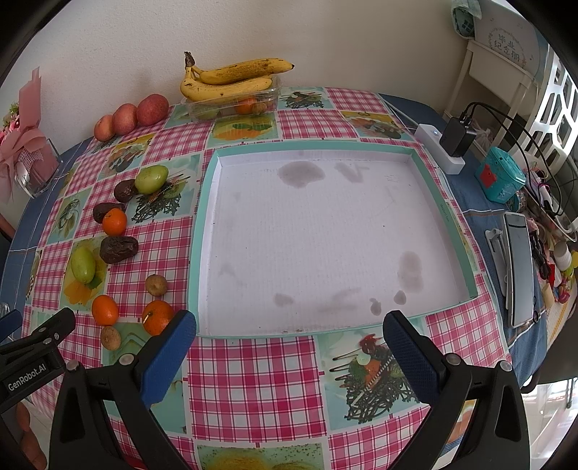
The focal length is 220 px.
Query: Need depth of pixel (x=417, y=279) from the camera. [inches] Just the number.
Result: 7.8
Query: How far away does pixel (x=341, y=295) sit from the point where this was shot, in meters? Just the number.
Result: 0.193
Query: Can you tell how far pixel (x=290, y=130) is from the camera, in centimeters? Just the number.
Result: 30.1
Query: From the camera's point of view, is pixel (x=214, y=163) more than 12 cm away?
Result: yes
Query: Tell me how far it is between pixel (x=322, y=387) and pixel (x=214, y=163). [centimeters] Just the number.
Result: 26.3
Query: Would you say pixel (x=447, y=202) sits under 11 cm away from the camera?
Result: no
